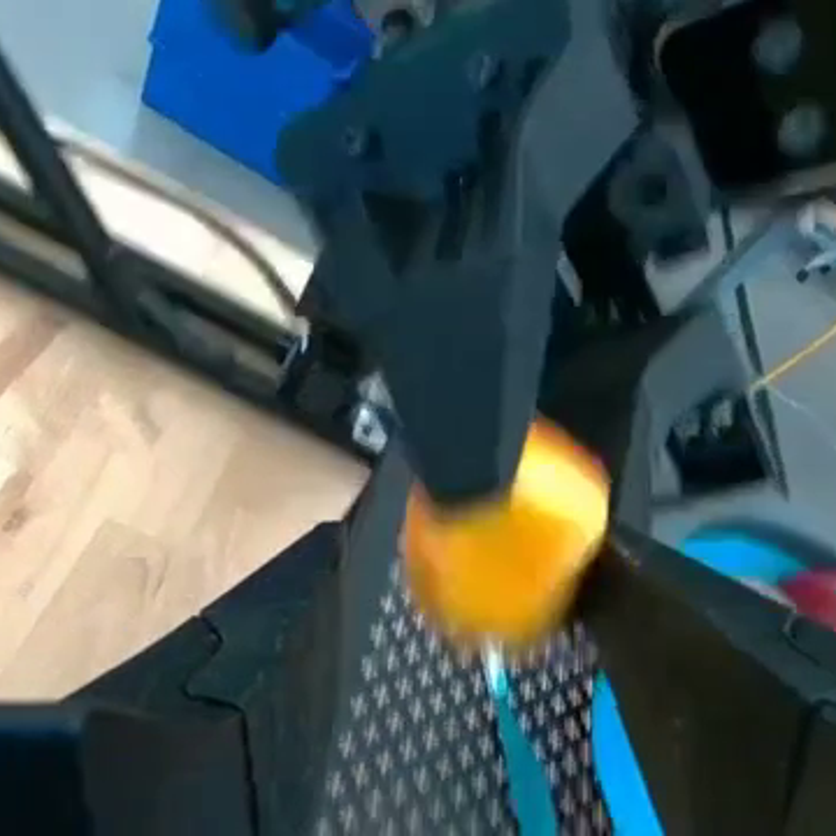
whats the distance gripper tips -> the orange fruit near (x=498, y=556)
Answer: Distance is 0.014 m.
